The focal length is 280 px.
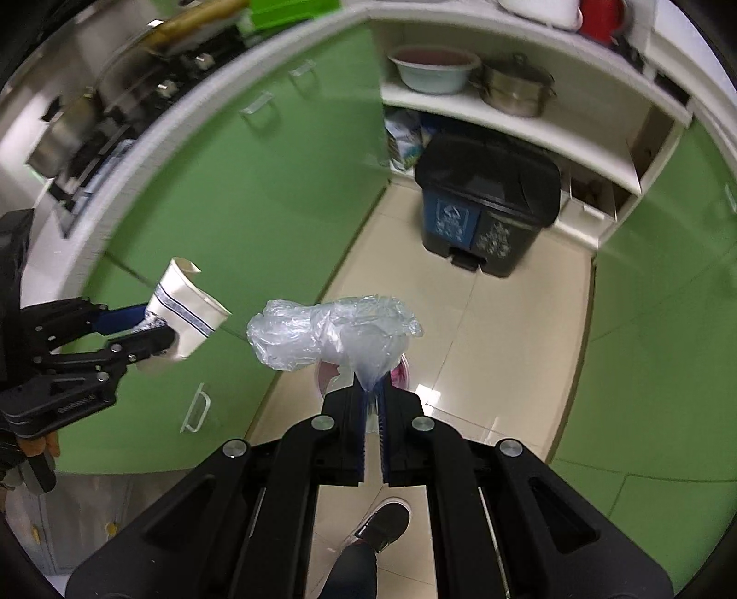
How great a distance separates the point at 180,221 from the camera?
35.9cm

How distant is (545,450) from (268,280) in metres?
0.96

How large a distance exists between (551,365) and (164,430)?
1.10 m

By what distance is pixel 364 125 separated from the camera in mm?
744

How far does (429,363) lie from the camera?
2.804 ft

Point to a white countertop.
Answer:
(138, 152)

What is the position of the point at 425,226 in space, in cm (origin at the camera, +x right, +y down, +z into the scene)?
(18.5, -23.5, 88.4)

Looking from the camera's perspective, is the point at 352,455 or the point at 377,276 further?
the point at 377,276

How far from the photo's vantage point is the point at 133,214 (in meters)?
0.27

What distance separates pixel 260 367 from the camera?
2.483ft

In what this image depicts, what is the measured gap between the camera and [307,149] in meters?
0.57

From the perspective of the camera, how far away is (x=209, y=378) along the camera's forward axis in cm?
55.5

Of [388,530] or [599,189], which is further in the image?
[599,189]

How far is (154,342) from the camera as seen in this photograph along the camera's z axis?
0.15 metres

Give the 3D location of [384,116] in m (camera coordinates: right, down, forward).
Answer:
(0.061, -0.663, 0.882)

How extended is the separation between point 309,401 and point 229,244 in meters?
0.57

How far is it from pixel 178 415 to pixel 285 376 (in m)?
0.44

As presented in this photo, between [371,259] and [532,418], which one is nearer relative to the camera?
[532,418]
